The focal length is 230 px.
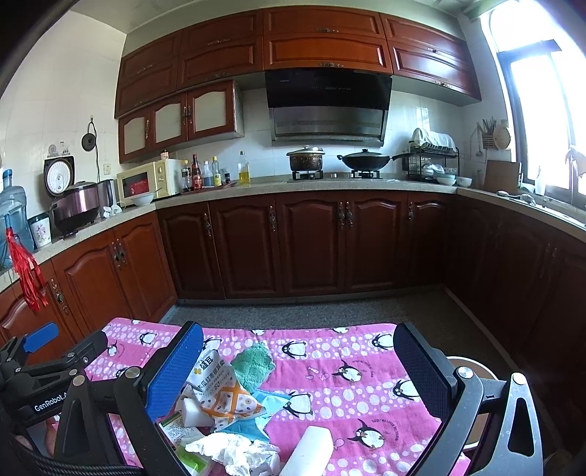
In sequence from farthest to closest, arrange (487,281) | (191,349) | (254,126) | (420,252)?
(254,126) → (420,252) → (487,281) → (191,349)

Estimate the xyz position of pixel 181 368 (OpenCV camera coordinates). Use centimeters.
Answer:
(-5.1, 4.9, 8.5)

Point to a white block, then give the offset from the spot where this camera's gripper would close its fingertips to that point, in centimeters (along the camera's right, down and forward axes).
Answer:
(311, 450), offset (1.9, 18.8, 6.7)

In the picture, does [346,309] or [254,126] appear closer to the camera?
[346,309]

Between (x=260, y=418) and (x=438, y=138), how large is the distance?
2036mm

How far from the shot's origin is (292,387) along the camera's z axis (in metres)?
0.356

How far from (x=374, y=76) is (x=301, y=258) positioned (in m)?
1.384

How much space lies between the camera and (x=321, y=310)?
1454 millimetres

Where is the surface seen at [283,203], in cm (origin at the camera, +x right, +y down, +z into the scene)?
(-6.6, -32.3, 125.0)

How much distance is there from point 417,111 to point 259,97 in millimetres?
1359

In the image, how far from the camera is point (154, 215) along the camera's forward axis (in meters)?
1.237

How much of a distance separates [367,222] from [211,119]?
127.5 cm

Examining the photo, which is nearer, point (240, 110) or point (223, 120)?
point (223, 120)

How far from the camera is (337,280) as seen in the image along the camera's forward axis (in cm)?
144.0

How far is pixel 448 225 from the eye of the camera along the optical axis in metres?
1.280

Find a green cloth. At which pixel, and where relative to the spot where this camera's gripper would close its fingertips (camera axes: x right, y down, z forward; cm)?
[253, 366], offset (-6.7, 13.1, 19.6)

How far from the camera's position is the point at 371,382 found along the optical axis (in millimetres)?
346

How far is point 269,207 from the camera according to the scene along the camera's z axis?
4.130 ft

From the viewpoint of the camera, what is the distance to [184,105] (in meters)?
1.226
